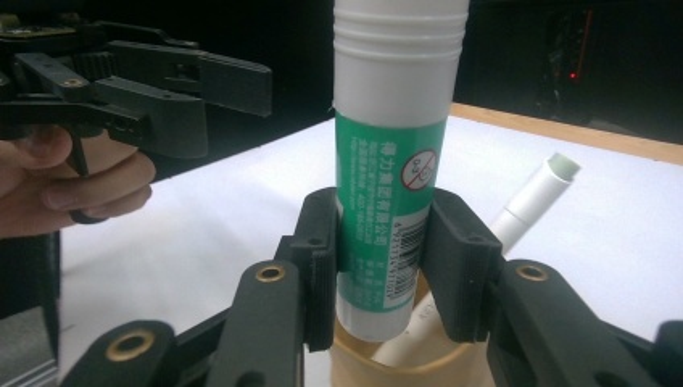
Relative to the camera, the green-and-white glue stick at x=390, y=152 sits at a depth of 6.7 centimeters.
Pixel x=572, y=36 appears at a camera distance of 173.9 centimeters.
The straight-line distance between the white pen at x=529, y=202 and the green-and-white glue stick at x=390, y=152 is 8.8 centimeters.
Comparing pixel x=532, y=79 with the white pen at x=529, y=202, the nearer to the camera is the white pen at x=529, y=202.
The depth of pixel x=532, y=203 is 12.9 centimeters.
